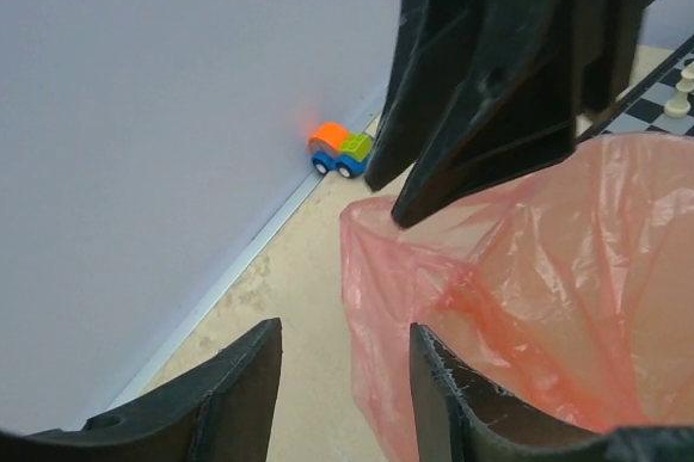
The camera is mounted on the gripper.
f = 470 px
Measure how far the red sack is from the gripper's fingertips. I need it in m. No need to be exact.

~0.13 m.

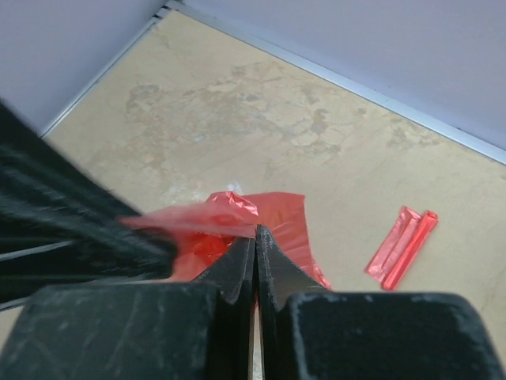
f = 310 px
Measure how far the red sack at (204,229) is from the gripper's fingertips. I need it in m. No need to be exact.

~0.03 m.

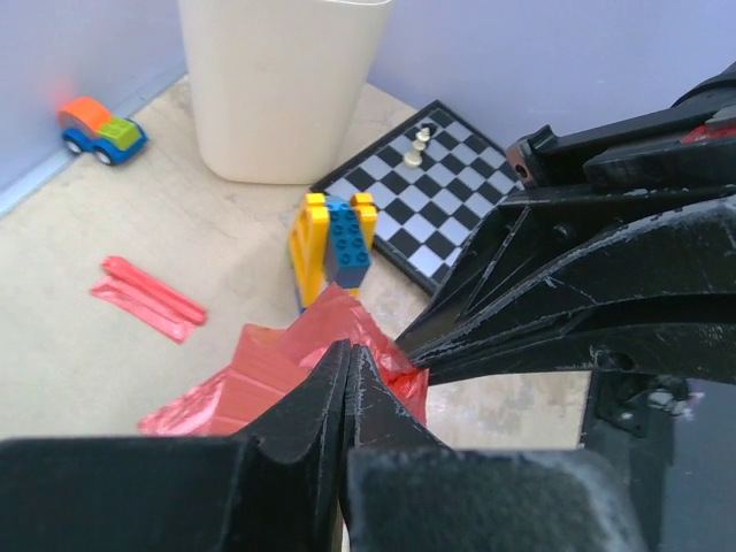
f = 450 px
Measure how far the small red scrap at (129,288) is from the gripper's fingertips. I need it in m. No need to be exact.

~0.42 m.

